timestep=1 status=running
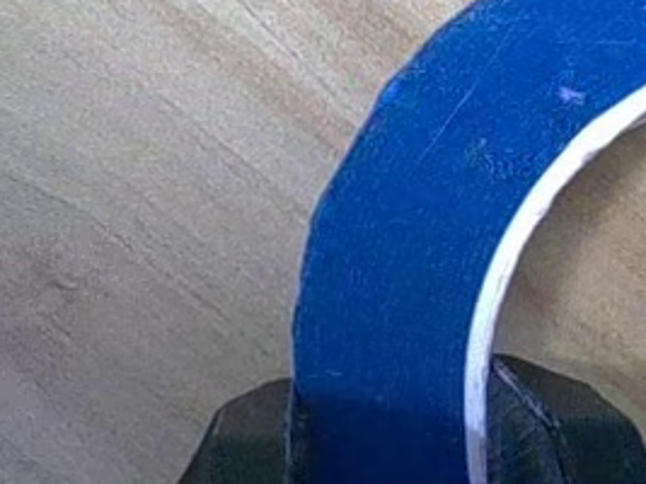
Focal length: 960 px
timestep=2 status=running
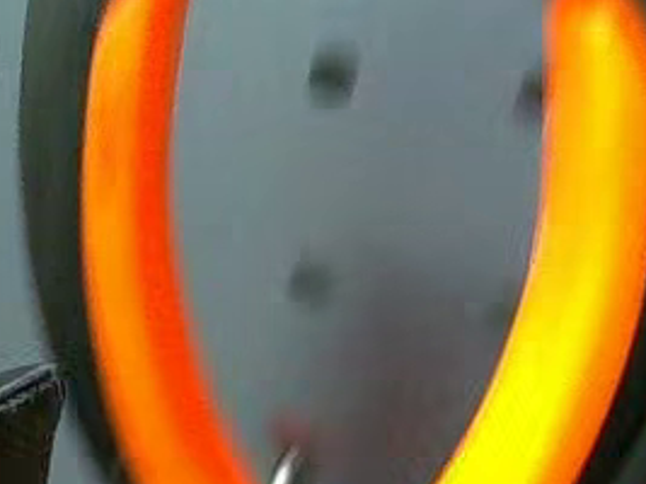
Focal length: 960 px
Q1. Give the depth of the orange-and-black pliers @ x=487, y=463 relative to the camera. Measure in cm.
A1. 8.4 cm

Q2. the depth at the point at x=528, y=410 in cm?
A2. 8.4 cm

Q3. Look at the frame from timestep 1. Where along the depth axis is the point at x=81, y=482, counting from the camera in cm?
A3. 10.9 cm

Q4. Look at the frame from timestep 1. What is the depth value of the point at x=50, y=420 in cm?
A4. 11.0 cm

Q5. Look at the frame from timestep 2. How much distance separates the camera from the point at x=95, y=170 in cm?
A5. 8.0 cm

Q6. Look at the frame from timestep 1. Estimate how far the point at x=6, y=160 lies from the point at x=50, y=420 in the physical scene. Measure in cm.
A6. 3.1 cm

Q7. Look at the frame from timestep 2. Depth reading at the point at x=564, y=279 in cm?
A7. 8.4 cm

